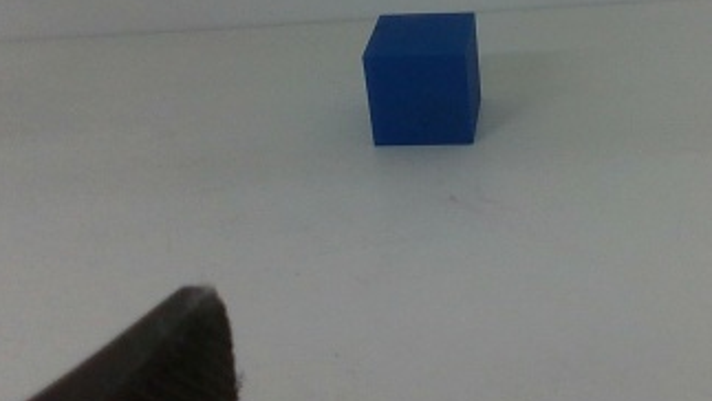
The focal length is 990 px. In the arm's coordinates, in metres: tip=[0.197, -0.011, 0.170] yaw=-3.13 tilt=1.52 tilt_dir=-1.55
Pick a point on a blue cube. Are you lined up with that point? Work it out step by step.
Blue cube: at (419, 78)
Going straight down, the gripper lands: below the image
Error right in the image ≈ -0.045 m
Error up in the image ≈ 0.343 m
Image right, in the arm's axes = (cos(yaw), sin(yaw)) = (cos(-3.13), sin(-3.13)) = (-1.000, -0.012)
Image up, in the arm's axes = (-sin(yaw), cos(yaw)) = (0.012, -1.000)
Move = error right · image right + error up · image up = -0.045 · (-1.000, -0.012) + 0.343 · (0.012, -1.000) = (0.049, -0.342) m
Goal = tip + move = (0.197, -0.011) + (0.049, -0.342) = (0.246, -0.353) m
Distance to move = √(0.049² + (-0.342)²) = 0.345 m
Lined up (within 0.02 m)? 0.345 ≥ 0.02, so no
